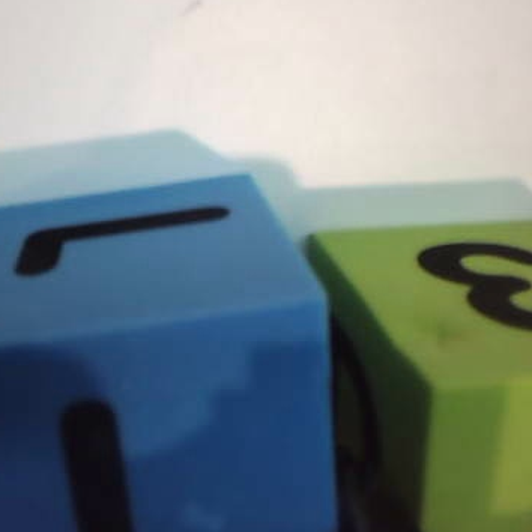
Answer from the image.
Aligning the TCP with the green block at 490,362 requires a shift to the right.
